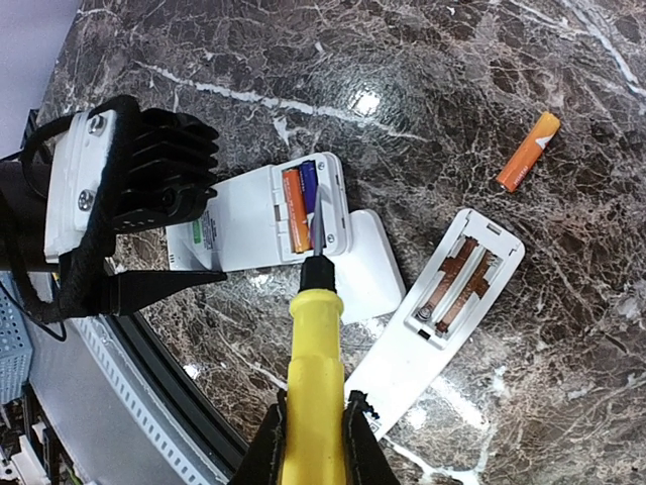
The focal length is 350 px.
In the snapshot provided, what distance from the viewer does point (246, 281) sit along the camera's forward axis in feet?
0.73

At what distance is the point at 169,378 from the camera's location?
270 millimetres

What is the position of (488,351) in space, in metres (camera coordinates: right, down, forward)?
(0.089, 0.055, 0.155)

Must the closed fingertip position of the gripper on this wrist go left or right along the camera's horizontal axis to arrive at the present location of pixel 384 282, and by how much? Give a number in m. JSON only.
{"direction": "right", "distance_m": 0.034}

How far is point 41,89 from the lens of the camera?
0.42m

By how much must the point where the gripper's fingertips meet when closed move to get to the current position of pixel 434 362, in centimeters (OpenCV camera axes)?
(5.6, 0.4, 5.5)

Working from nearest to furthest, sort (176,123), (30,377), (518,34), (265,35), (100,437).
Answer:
(176,123) → (518,34) → (265,35) → (100,437) → (30,377)

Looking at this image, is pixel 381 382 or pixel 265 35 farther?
pixel 265 35

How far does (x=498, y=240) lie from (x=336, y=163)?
87mm

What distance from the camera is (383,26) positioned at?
167mm

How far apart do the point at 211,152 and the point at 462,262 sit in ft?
0.39

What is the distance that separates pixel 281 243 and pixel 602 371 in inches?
7.33

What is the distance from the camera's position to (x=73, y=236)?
0.314ft

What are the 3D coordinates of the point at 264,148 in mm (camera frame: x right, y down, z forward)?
(-30, -59, 208)

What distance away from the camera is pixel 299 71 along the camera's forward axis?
193 millimetres

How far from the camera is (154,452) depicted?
29.7 centimetres

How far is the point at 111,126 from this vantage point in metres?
0.09

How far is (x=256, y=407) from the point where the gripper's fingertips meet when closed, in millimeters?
154

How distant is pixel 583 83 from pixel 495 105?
0.169ft

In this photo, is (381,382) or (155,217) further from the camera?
(381,382)

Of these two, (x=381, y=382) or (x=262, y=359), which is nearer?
(x=381, y=382)

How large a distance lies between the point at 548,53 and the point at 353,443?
7.42 inches

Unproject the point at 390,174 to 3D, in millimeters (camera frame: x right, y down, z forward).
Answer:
(40, -36, 174)

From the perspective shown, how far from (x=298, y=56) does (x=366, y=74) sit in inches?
1.91

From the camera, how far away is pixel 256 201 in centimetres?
18.7

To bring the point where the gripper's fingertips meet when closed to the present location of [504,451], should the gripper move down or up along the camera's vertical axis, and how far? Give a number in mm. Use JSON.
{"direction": "down", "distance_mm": 65}

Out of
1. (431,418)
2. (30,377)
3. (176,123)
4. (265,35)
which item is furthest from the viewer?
(30,377)
